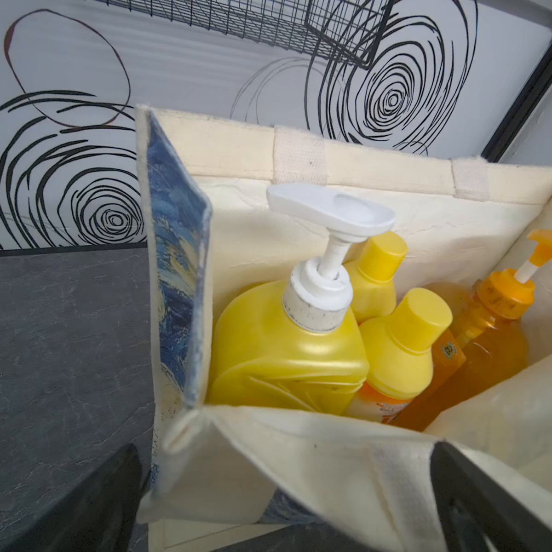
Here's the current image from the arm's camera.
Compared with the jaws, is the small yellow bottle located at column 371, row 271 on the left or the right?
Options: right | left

right

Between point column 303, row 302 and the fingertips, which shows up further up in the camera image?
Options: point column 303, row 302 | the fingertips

point column 303, row 302

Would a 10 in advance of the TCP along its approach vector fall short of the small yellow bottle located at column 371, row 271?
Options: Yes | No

No

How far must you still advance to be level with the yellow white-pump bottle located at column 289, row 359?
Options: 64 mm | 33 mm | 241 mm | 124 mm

64 mm

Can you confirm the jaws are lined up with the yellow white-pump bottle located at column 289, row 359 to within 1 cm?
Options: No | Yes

No

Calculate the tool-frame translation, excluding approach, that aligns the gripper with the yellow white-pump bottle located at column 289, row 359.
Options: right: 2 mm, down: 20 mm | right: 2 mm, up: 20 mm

right: 2 mm, down: 20 mm

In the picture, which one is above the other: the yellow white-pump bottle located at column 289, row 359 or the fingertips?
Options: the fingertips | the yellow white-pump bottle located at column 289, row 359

the yellow white-pump bottle located at column 289, row 359

